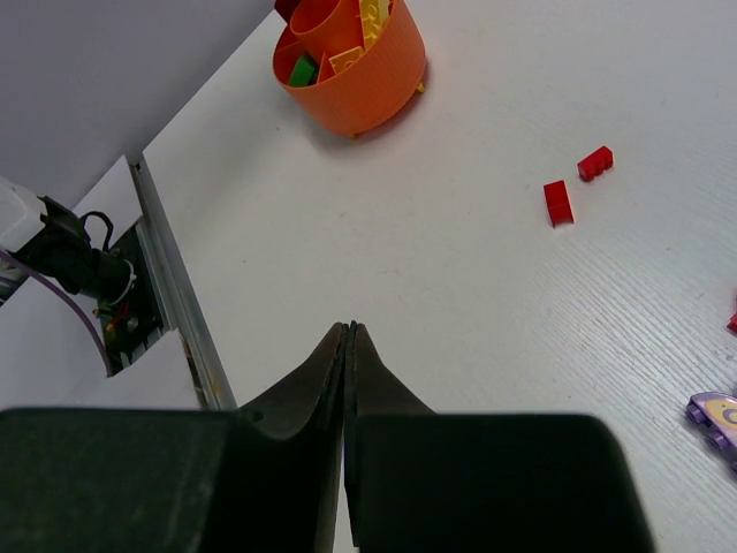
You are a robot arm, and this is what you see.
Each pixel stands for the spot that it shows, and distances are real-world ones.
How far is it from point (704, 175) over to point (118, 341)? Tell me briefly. Approximately 0.646 m.
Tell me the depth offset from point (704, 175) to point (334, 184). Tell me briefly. 0.186 m, approximately.
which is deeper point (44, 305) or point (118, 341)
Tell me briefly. Point (44, 305), by depth.
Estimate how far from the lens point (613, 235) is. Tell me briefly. 0.333 m or so.
